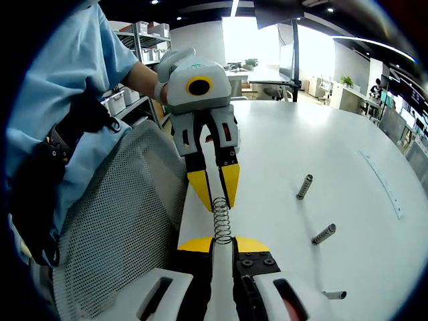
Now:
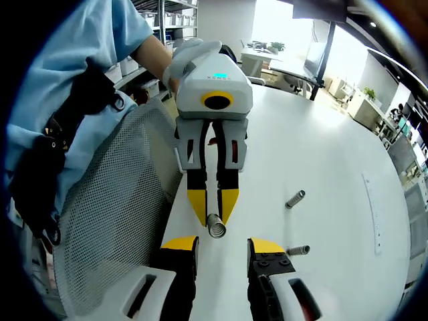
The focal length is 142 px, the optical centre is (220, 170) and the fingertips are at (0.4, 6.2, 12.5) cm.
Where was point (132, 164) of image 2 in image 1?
[134, 186]
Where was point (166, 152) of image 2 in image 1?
[167, 175]
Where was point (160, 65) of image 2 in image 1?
[150, 84]
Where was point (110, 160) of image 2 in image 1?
[111, 180]
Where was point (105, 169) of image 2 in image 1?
[107, 189]
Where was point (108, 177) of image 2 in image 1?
[110, 197]
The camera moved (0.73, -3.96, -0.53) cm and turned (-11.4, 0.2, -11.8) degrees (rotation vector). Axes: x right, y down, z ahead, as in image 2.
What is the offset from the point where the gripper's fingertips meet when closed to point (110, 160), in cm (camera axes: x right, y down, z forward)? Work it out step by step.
In image 1: (111, 180)
Lens distortion: noticeable, but triangulation still works here
Corrected for the turn = (111, 180) rotated by (11.4, -0.2, 11.8) degrees = (111, 129)
Shift in y = 129 - 160 = -31 px
Pixels from centre = 129 - 170 = -41 px
Depth = (focal length * move down - pixels from centre * move ahead) / shift = (142 * (-3.96) - (-41) * (-0.53)) / (-31) = (-562.32 - 21.73) / (-31) = -584.05 / (-31) = 18.8 cm
Right of the camera: about -18.7 cm
Down from the camera: about -1.8 cm
Offset = (right, down, depth) - fingertips = (-18.7, -1.8, 18.8) - (0.4, 6.2, 12.5) = (-19.1, -8.0, 6.3) cm
Between the fingers? no
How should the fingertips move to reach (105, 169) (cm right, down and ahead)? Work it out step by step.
In image 1: (107, 189)
Lens distortion: noticeable, but triangulation still works here
Corrected for the turn = (107, 189) rotated by (11.4, -0.2, 11.8) degrees = (107, 137)
Shift in y = 137 - 169 = -32 px
Pixels from centre = 137 - 170 = -33 px
Depth = (focal length * move down - pixels from centre * move ahead) / shift = (142 * (-3.96) - (-33) * (-0.53)) / (-32) = (-562.32 - 17.49) / (-32) = -579.81 / (-32) = 18.1 cm
Right of the camera: about -19.2 cm
Down from the camera: about -0.2 cm
Offset = (right, down, depth) - fingertips = (-19.2, -0.2, 18.1) - (0.4, 6.2, 12.5) = (-19.6, -6.4, 5.6) cm
Between the fingers? no
